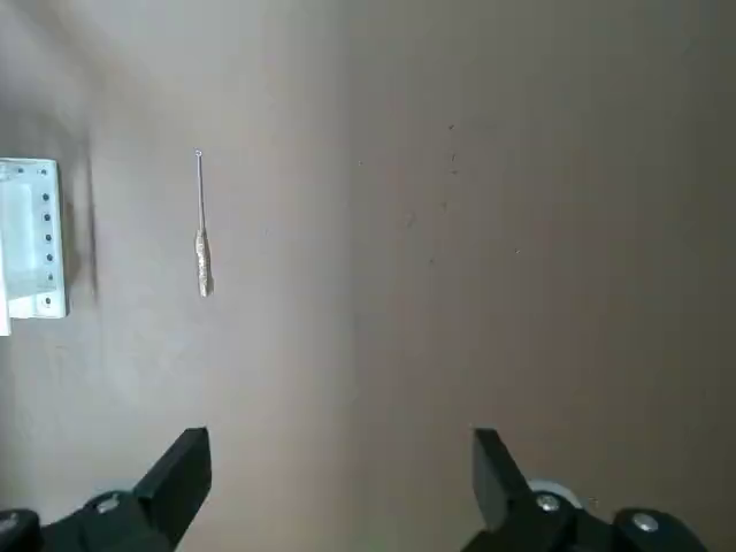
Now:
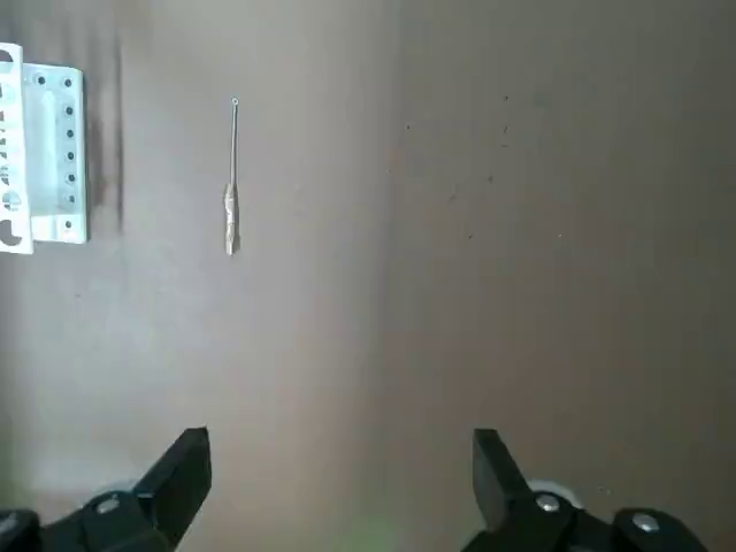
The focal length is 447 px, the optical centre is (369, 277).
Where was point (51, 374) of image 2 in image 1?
[39, 448]
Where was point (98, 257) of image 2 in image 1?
[77, 325]
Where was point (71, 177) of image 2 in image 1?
[49, 257]
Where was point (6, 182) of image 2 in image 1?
out of view
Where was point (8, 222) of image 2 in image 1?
out of view
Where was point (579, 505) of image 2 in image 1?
on the gripper
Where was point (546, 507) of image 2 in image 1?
on the gripper
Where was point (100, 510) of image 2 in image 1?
on the gripper
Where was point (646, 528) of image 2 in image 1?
on the gripper
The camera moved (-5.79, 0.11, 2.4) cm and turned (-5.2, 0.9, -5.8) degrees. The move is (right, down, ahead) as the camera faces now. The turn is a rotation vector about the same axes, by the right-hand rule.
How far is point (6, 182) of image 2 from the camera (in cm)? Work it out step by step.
Same point in image 1: out of view, so can't triangulate
Depth ≈ 47.0 cm
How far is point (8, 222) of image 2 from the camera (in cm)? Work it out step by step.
Same point in image 1: out of view, so can't triangulate
Depth ≈ 48.6 cm
